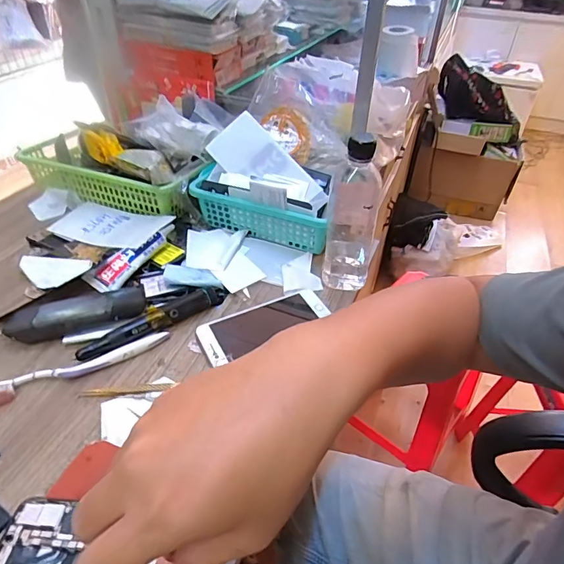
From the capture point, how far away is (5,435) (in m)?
0.39

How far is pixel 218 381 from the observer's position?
207 millimetres

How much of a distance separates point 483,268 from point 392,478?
1.48m

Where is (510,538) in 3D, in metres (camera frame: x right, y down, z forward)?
(0.241, 0.270, 0.421)

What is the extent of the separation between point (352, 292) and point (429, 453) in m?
0.69

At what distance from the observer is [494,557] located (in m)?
0.41

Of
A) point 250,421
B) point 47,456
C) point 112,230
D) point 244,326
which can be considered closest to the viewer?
point 250,421

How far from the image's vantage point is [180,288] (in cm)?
52.3

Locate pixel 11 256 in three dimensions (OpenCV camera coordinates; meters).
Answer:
(-0.365, -0.034, 0.581)

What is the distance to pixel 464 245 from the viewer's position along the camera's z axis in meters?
1.78

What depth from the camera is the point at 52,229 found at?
0.61m

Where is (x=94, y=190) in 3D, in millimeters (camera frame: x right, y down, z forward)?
(-280, -137, 641)

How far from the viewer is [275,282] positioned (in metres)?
0.55

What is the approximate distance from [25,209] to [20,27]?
35.58 inches

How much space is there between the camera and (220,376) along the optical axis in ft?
0.69

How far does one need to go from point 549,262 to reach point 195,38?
1803 millimetres

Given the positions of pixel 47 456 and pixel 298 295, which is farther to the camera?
pixel 298 295

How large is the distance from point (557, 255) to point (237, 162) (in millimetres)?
1804

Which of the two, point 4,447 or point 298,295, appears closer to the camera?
point 4,447

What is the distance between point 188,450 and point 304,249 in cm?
43.3

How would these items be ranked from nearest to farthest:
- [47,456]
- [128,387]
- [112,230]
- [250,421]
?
[250,421] < [47,456] < [128,387] < [112,230]

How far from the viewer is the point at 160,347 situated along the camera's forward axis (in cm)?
46.4

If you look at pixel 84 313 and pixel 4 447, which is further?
pixel 84 313
